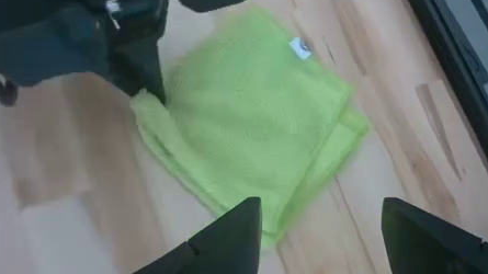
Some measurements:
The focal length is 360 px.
### Teleop here — fingers closer to the small white tag near (298, 44) or the lime towel near (254, 134)?
lime towel

